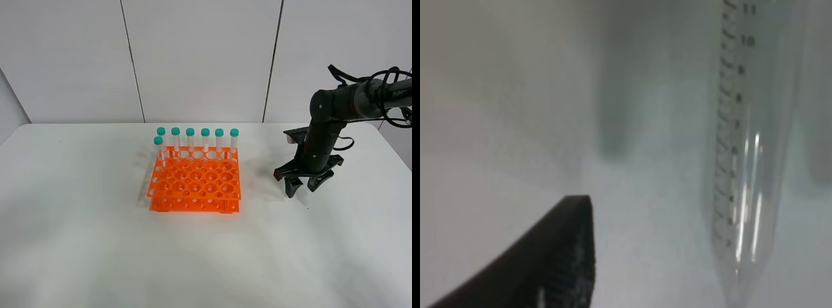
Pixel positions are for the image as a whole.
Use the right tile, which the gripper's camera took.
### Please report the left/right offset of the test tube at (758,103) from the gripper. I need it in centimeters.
right 1.2 centimeters

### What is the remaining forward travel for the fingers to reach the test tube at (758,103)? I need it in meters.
approximately 0.022 meters

